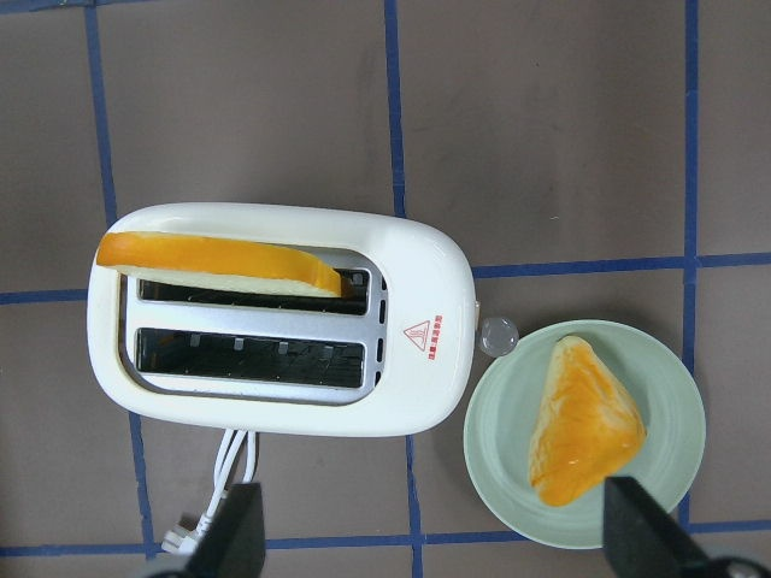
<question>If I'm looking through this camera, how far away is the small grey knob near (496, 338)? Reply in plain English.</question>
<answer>The small grey knob near (496, 338) has a depth from the camera of 0.32 meters.</answer>
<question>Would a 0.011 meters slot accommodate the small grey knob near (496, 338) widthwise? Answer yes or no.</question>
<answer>No</answer>
